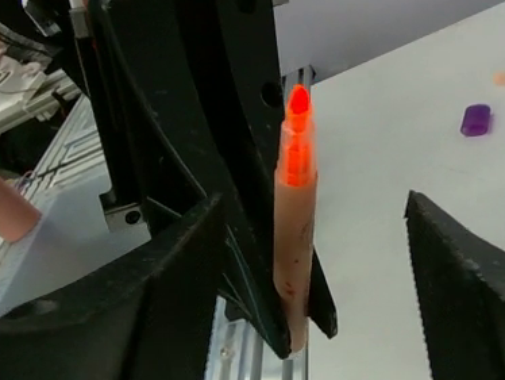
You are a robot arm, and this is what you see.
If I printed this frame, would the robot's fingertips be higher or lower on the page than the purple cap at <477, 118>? Lower
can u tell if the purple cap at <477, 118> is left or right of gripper Right
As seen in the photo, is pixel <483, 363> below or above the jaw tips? Below
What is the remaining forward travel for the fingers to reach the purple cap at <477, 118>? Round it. About 27 centimetres
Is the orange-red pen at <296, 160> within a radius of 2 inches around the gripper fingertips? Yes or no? Yes
